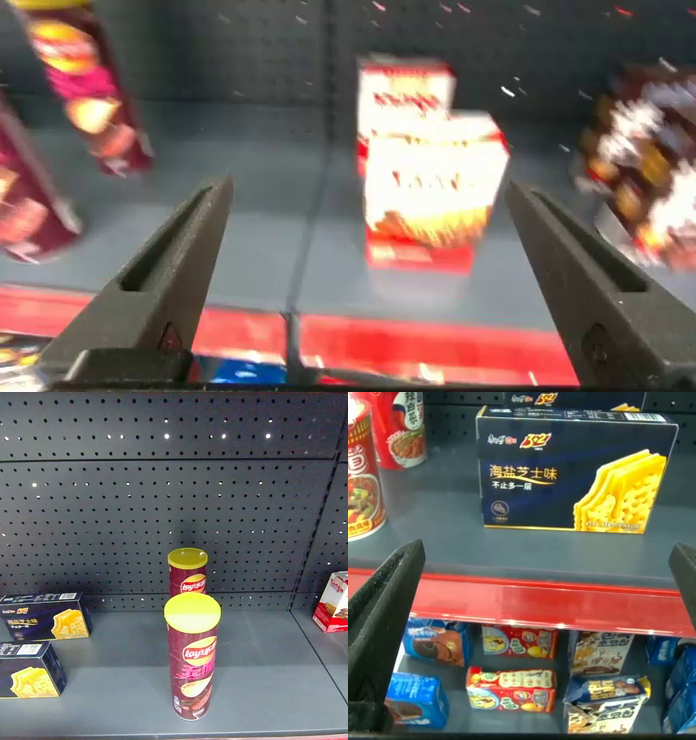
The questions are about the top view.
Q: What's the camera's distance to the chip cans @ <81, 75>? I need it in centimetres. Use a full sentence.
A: Along the camera's viewing axis, the chip cans @ <81, 75> is 37.7 cm out.
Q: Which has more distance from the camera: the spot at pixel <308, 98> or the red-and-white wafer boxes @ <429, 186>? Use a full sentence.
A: In this photo, of the red-and-white wafer boxes @ <429, 186> and the spot at pixel <308, 98>, the more distant one is the spot at pixel <308, 98>.
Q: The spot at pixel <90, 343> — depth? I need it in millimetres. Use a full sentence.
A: The range from the camera to the spot at pixel <90, 343> is 63 mm.
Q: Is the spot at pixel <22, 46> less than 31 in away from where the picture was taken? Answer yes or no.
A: yes
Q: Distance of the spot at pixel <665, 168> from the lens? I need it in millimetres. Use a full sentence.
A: The camera sees the spot at pixel <665, 168> at a depth of 288 mm.
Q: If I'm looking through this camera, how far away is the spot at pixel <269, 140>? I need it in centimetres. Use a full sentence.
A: The range from the camera to the spot at pixel <269, 140> is 52.2 cm.
